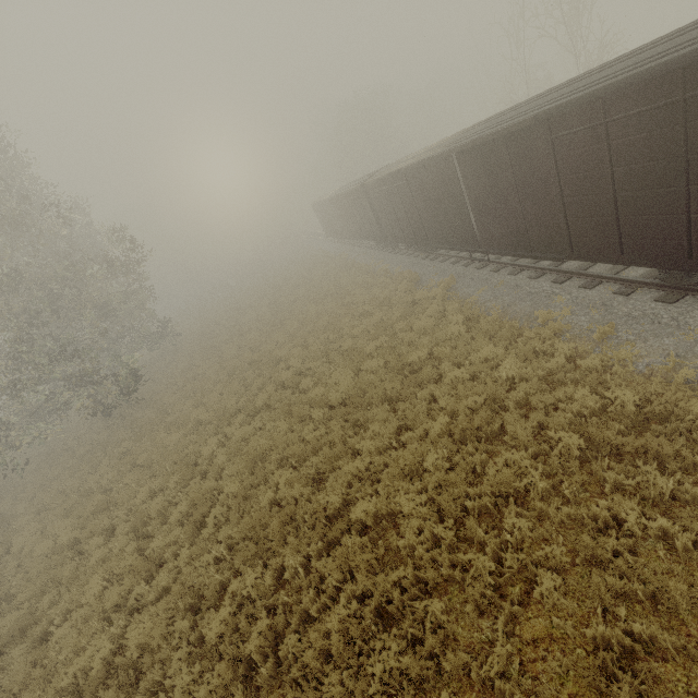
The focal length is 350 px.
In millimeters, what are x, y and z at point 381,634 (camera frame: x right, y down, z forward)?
(488, 4329, 5297)

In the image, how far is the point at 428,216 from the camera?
597 inches

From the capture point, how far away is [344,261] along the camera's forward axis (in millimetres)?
29219

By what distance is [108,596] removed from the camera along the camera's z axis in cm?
856

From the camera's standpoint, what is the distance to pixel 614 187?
7203 millimetres

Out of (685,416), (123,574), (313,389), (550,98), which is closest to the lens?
(685,416)

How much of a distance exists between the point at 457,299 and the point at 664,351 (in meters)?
7.15

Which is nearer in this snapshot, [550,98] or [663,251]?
[663,251]

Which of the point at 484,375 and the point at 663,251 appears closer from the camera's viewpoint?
the point at 663,251

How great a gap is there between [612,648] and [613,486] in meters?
2.31

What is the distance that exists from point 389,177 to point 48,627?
19489 mm

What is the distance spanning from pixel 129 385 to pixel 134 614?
13527 millimetres

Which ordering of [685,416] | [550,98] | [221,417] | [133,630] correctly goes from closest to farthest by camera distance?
1. [685,416]
2. [133,630]
3. [550,98]
4. [221,417]

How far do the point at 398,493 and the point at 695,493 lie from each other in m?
4.70

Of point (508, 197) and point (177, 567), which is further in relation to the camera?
point (508, 197)

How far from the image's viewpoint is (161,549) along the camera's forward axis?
9.25 m

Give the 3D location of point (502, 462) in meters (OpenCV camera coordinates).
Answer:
(2.97, 2.21, 6.75)

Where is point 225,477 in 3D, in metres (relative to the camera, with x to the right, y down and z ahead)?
(-3.84, 3.98, 10.84)

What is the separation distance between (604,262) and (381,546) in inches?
324

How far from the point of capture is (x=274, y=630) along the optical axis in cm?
637

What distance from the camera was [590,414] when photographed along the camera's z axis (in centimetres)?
715

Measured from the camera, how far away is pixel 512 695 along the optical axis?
4.29 m

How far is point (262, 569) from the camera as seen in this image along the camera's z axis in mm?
7484
